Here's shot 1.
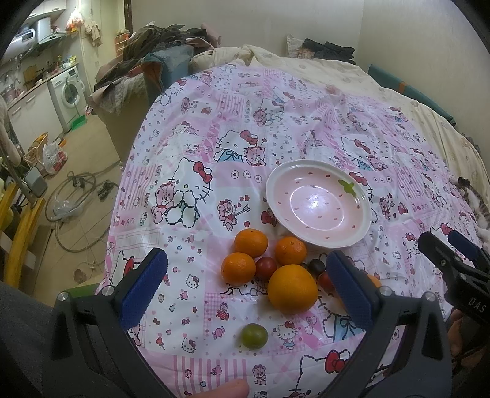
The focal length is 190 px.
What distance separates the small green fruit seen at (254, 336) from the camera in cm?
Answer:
approx. 16.0 cm
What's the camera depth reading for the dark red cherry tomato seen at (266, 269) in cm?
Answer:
approx. 22.5 cm
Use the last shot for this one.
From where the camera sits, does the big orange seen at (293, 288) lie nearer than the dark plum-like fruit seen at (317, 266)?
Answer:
yes
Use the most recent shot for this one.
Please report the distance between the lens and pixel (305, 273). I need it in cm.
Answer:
approx. 20.1 cm
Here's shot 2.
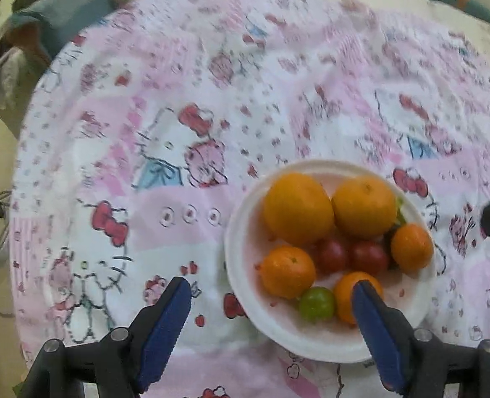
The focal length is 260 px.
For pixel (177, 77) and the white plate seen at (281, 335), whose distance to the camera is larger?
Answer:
pixel (177, 77)
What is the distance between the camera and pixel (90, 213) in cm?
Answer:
approx. 21.7 cm
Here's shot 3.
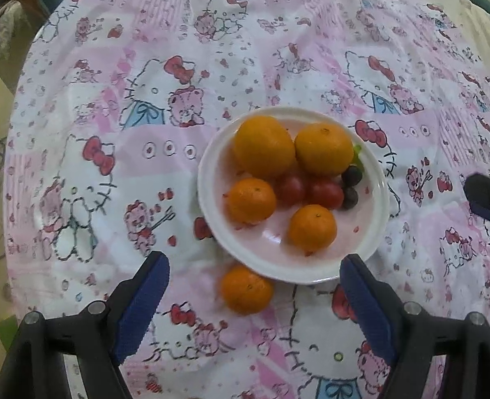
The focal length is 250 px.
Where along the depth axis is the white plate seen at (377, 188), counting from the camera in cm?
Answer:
approx. 24.9 cm
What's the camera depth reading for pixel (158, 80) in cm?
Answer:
approx. 28.7 cm
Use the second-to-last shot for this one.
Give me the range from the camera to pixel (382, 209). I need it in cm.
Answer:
approx. 19.9 cm
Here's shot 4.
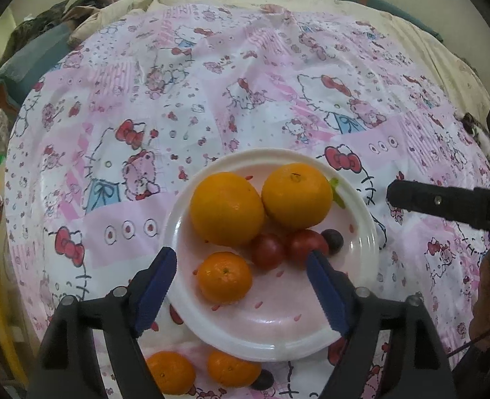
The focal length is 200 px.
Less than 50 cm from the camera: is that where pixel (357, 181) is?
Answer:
yes
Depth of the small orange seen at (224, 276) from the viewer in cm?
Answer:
approx. 13.8 cm
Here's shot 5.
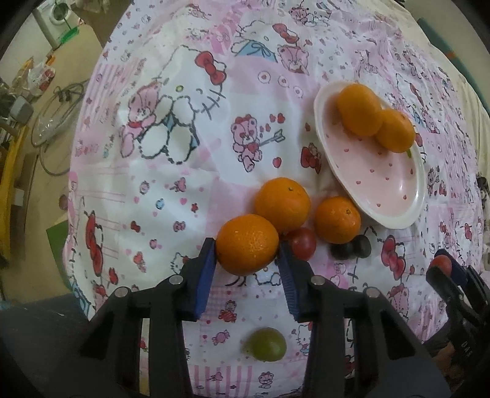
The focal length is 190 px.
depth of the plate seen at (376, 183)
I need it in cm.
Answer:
approx. 18.9 cm
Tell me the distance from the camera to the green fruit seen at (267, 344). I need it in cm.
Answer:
approx. 11.5 cm
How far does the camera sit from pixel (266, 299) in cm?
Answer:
approx. 14.1 cm
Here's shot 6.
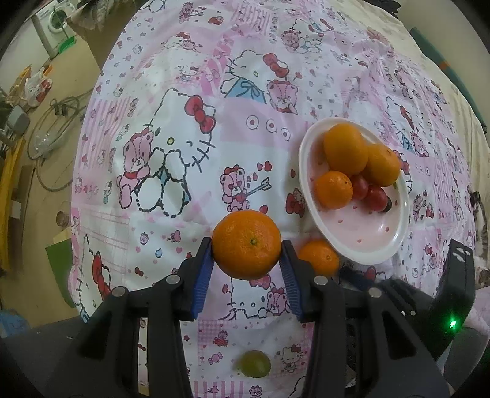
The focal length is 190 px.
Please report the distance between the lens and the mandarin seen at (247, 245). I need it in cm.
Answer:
approx. 9.9 cm
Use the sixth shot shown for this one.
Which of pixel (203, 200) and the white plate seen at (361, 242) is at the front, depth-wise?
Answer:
pixel (203, 200)
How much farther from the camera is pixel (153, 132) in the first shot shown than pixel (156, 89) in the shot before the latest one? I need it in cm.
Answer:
24.8 cm
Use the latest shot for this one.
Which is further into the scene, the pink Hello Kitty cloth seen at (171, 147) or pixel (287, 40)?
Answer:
pixel (287, 40)
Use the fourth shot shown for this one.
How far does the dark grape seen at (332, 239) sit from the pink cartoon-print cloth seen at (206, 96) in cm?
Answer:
approx. 22.8 cm
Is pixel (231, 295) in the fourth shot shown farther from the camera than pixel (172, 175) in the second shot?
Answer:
no
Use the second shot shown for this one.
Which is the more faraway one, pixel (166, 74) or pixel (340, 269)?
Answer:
pixel (166, 74)
